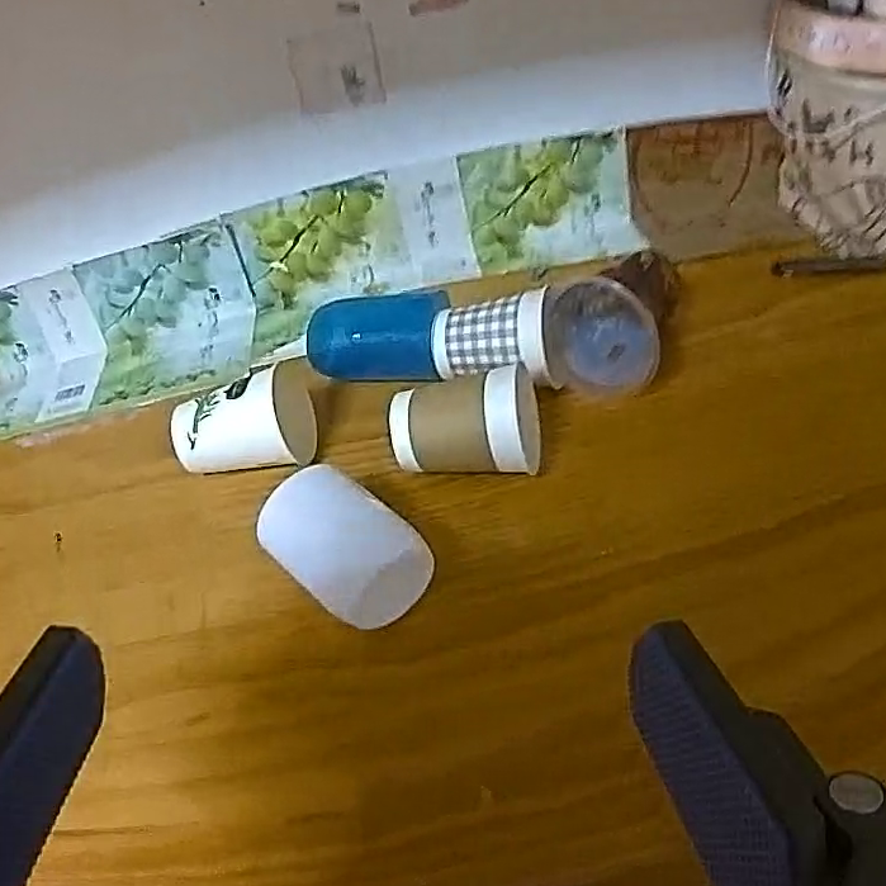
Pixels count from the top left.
Would you mind estimating how wide the plain white cup @ (x=360, y=560) is?
approximately 6.2 centimetres
Can you tell whether the blue cylinder @ (x=368, y=337) is broader than 10 centimetres? Write 1 for yes and 0 for no.
0
What is the distance between the camera and the blue cylinder @ (x=368, y=337)?
approximately 56.8 centimetres
For the log: distance between the blue cylinder @ (x=368, y=337) and the plain white cup @ (x=360, y=560)?
approximately 21.4 centimetres
From the image, estimate how long the plain white cup @ (x=360, y=560) really is.
approximately 10.1 centimetres
